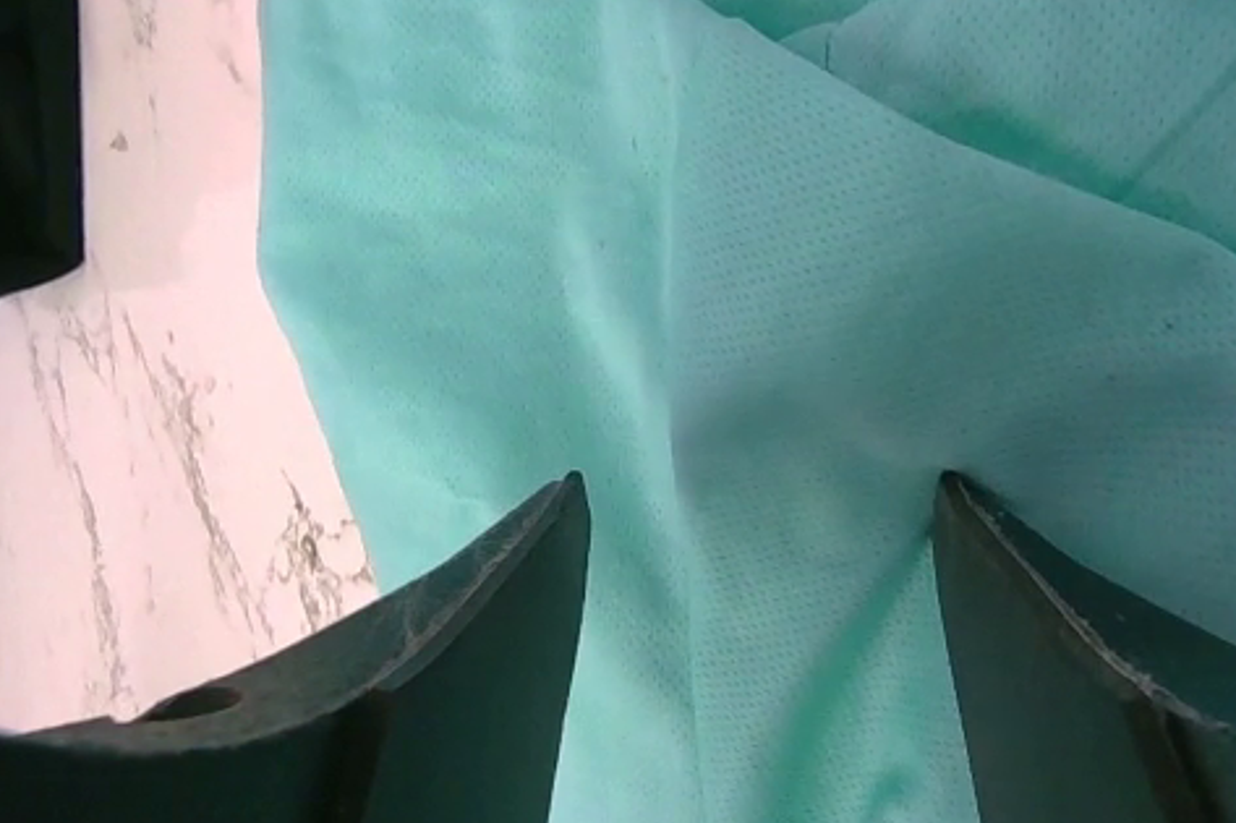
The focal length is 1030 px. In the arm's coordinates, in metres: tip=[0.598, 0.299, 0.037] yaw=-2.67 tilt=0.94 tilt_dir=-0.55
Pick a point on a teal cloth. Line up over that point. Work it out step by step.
Teal cloth: at (1096, 126)
Where the gripper would land: (760, 508)
Error right in the image ≈ 0.045 m
Error up in the image ≈ 0.052 m
Image right, in the arm's axes = (cos(yaw), sin(yaw)) = (cos(-2.67), sin(-2.67)) = (-0.891, -0.454)
Image up, in the arm's axes = (-sin(yaw), cos(yaw)) = (0.454, -0.891)
Move = error right · image right + error up · image up = 0.045 · (-0.891, -0.454) + 0.052 · (0.454, -0.891) = (-0.016, -0.067) m
Goal = tip + move = (0.598, 0.299) + (-0.016, -0.067) = (0.582, 0.232) m
Length of the move = √((-0.016)² + (-0.067)²) = 0.069 m
Lined up before the move (within 0.02 m)? 0.069 ≥ 0.02, so no
